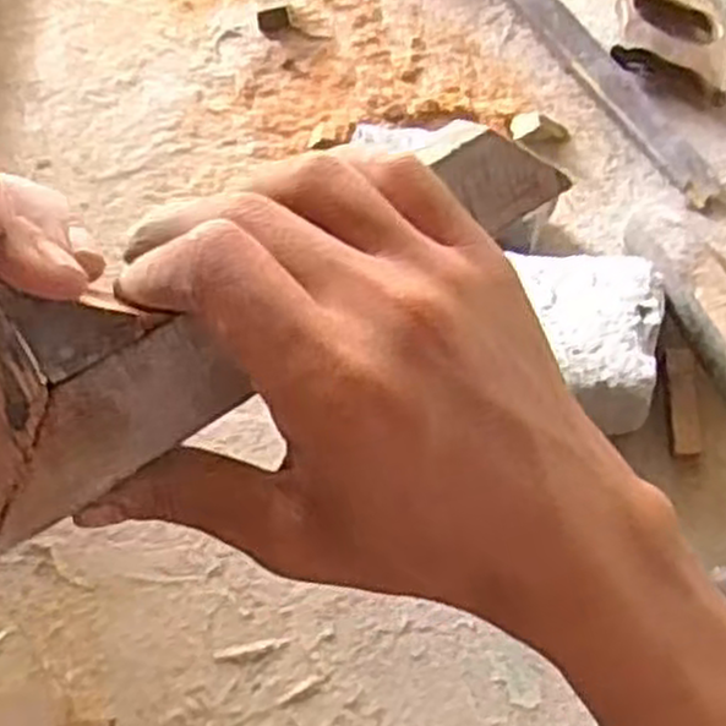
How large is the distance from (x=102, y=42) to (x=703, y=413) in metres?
0.559

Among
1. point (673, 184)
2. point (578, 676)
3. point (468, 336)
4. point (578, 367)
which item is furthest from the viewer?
point (673, 184)

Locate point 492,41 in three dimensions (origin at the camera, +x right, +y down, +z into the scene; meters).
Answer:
(0.110, -0.265, 0.809)

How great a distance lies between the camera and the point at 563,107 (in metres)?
0.787

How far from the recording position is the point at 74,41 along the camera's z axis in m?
0.818

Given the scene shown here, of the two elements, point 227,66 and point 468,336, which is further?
point 227,66

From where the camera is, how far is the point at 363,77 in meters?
0.800

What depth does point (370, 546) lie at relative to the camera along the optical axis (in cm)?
23.2

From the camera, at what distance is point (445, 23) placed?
0.818 meters

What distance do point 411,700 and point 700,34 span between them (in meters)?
0.573

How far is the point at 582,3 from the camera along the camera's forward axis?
820mm

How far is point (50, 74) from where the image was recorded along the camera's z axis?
80.3 centimetres

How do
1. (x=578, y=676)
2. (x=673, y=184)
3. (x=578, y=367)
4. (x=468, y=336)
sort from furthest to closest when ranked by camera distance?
(x=673, y=184) → (x=578, y=367) → (x=578, y=676) → (x=468, y=336)

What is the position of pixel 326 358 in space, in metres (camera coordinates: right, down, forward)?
(-0.007, -0.001, 0.212)

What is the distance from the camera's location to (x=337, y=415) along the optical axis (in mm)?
214

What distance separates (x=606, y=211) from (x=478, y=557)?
555mm

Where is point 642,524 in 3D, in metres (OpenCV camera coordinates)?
(0.074, 0.043, 0.249)

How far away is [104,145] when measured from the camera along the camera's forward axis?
30.93 inches

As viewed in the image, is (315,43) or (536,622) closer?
(536,622)

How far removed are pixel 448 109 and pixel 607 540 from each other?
0.594 metres

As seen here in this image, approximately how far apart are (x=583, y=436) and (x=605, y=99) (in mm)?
582

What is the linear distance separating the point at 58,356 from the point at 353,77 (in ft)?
2.007
